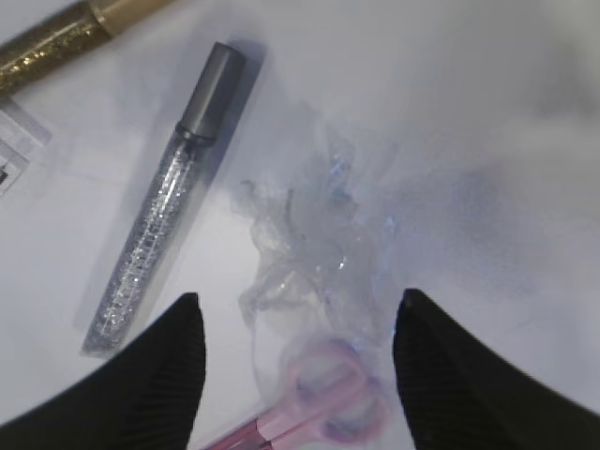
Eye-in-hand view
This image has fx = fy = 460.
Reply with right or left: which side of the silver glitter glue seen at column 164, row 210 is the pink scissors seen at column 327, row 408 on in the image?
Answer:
Right.
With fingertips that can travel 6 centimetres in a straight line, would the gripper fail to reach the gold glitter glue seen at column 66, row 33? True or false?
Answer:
True.
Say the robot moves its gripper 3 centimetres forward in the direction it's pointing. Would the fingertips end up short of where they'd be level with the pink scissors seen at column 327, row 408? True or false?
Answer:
True.
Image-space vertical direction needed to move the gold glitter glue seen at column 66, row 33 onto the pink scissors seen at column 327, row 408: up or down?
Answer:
Down.
